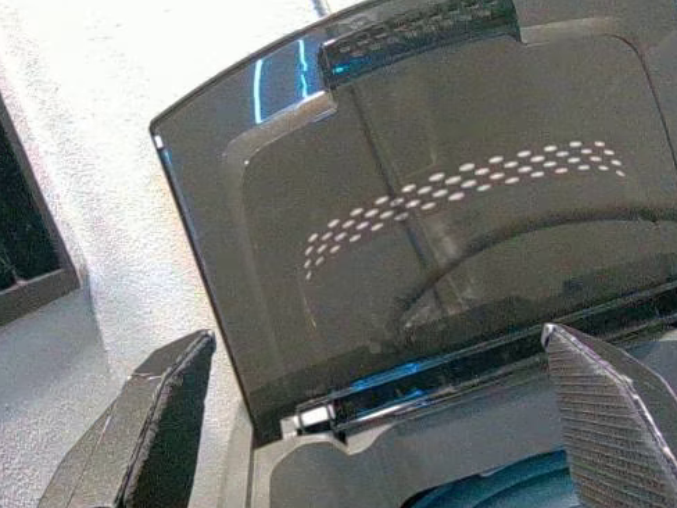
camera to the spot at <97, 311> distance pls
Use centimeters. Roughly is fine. 62cm
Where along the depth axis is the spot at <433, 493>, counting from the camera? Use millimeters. 502mm
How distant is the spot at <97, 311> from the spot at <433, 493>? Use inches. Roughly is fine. 16in
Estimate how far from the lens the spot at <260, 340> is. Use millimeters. 467mm
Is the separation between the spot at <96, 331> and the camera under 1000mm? yes
